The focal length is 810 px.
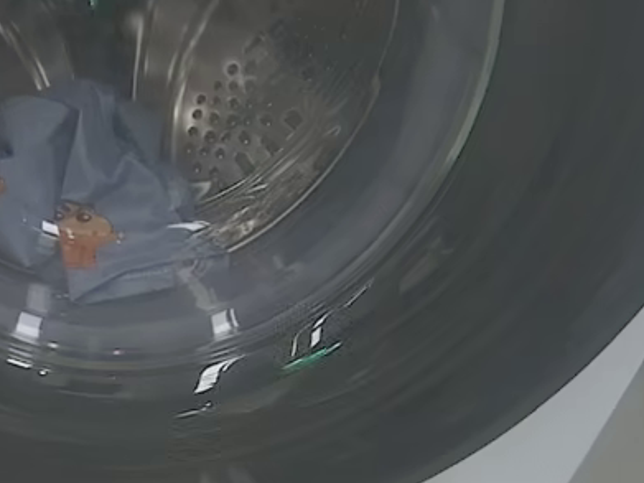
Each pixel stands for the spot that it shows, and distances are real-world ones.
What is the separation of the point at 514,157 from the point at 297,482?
170mm

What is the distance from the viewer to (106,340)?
0.404 m

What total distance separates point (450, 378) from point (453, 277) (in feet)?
0.148

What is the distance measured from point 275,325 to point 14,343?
0.131 m

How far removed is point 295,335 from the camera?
0.397 m

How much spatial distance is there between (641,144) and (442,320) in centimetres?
9.8

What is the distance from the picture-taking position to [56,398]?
36.7 centimetres

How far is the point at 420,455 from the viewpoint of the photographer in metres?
0.394

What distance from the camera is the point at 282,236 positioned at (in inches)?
16.67

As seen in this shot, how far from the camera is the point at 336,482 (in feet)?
1.284

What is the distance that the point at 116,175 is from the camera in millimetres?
421

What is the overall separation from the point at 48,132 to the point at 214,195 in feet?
0.307

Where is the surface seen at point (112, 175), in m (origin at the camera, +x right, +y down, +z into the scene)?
(-0.106, -0.036, 0.420)

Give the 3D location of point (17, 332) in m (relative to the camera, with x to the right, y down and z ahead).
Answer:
(-0.148, 0.044, 0.384)

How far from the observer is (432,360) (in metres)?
0.380

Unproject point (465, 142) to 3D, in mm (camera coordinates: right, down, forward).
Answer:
(55, -38, 366)

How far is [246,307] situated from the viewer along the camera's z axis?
16.23 inches

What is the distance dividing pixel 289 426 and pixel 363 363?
4.4 centimetres
